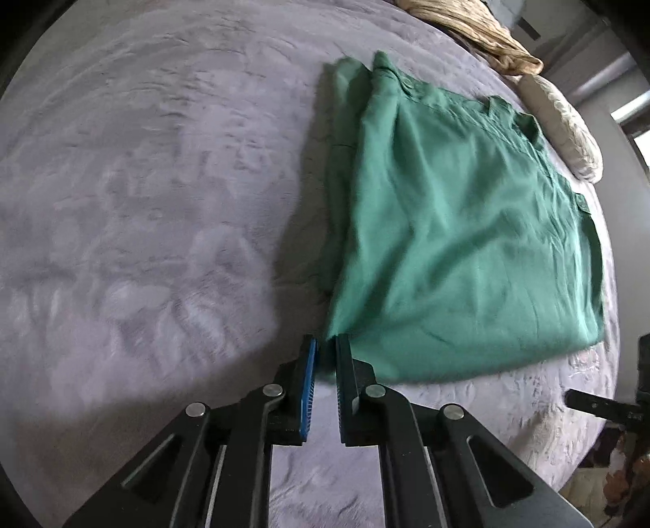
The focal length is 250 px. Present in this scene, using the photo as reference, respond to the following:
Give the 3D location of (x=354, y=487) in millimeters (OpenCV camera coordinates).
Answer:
(16, 112, 98)

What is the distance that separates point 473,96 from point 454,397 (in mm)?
397

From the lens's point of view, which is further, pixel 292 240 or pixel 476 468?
pixel 292 240

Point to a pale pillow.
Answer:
(569,134)

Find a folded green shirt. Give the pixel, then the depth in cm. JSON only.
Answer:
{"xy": [454, 243], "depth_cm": 15.7}

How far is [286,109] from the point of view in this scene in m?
0.146

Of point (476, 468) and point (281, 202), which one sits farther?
point (281, 202)

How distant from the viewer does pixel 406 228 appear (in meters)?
0.145

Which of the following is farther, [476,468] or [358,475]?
[358,475]

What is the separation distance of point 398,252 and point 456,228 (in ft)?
0.188

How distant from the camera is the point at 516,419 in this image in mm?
143

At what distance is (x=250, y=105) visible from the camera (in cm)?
13.6

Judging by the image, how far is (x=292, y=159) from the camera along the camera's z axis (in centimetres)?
14.3

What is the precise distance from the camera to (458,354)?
0.141 meters

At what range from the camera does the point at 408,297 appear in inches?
5.41

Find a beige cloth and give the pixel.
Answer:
(475, 29)

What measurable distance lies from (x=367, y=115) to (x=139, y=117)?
163 millimetres

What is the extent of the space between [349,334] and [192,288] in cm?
8.1

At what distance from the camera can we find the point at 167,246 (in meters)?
0.107

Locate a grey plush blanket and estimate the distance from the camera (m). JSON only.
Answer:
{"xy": [142, 202], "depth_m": 0.105}

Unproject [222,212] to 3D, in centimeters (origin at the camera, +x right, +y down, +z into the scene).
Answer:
(-5.4, -3.3, 12.1)
